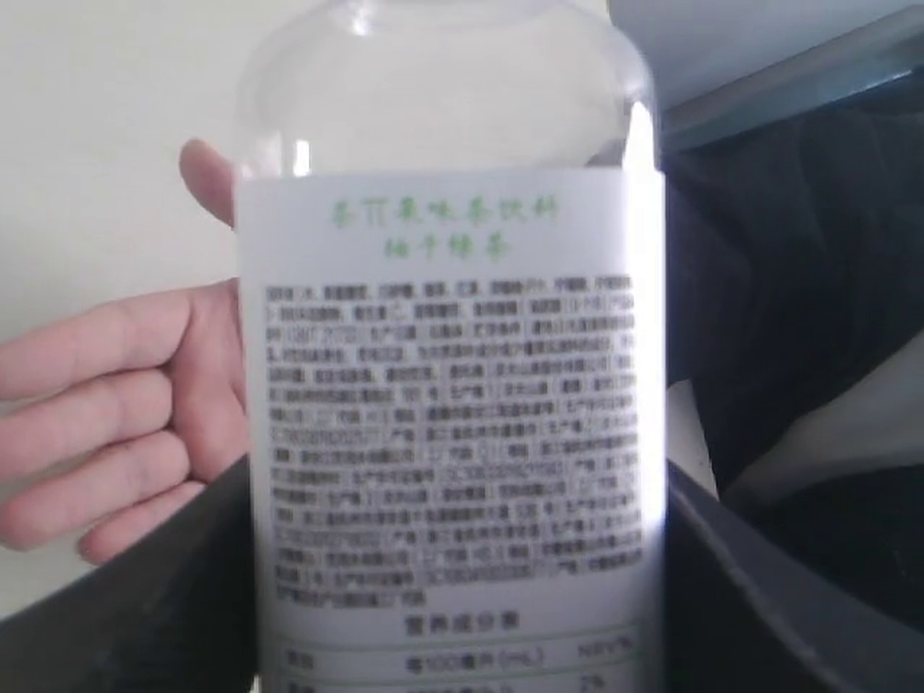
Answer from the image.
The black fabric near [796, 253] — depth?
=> 43.9 cm
